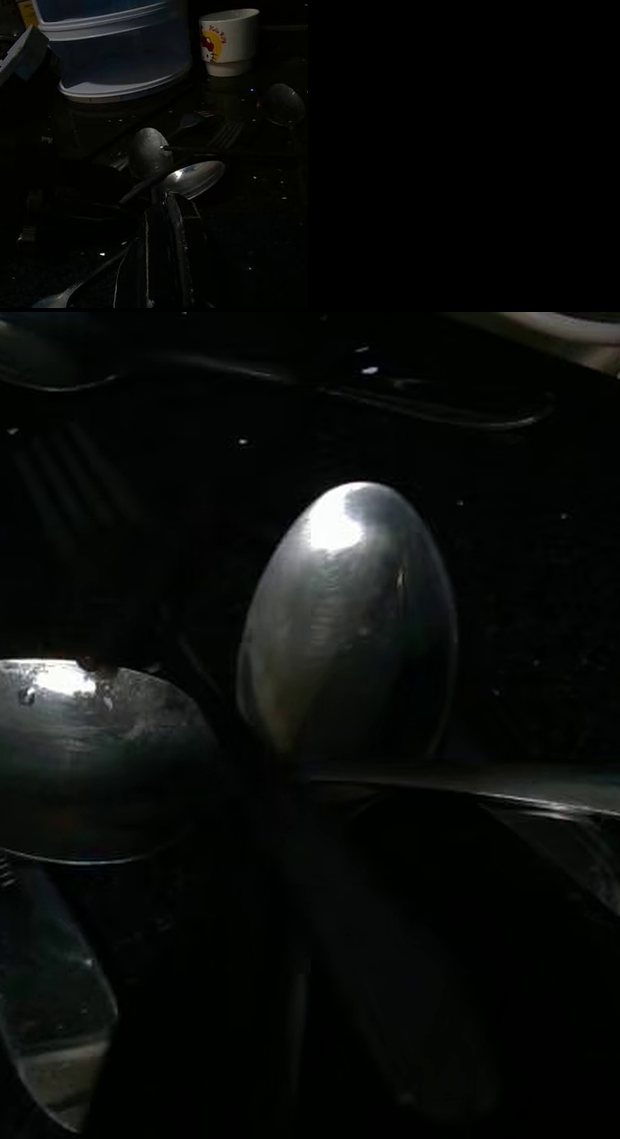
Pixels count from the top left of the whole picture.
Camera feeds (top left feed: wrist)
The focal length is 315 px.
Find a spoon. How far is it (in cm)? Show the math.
Position in the image: (193, 177)
Endpoints: (188, 166), (203, 193)
Apparent span = √((203 − 188)² + (193 − 166)²) = 31 px
Actual span ≈ 2.4 cm
Depth = focal length × actual span ÷ apparent span = 315 × 2.4 ÷ 31 = 24.4 cm
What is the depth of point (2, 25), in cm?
42.6
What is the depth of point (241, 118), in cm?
35.4
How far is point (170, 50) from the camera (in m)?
0.504
